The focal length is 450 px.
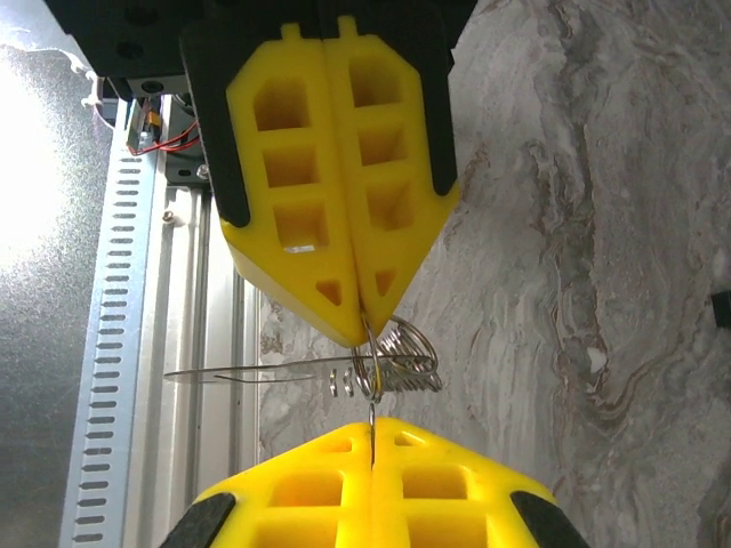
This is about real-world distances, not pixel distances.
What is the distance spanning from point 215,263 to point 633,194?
41.4cm

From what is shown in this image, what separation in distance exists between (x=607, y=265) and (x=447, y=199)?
386 millimetres

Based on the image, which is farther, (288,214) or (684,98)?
(684,98)

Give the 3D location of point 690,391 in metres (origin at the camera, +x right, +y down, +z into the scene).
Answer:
(0.289, 0.104, 0.394)

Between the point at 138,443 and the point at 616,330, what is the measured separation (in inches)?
16.06

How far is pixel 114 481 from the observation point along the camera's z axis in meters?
0.314

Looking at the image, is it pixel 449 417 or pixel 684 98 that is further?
pixel 684 98

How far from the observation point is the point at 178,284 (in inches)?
14.32

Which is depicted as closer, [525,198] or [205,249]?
[205,249]

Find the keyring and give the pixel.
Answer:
[394,360]

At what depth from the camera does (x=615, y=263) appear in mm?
425

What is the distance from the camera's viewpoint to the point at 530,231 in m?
0.423

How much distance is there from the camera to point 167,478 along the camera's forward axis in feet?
1.046

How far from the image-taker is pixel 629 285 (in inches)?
16.52

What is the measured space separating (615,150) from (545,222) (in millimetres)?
128

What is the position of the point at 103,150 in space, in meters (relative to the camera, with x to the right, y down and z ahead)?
(-0.233, -0.110, 0.390)

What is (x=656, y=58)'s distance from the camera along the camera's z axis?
52.0cm

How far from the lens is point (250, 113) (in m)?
0.086
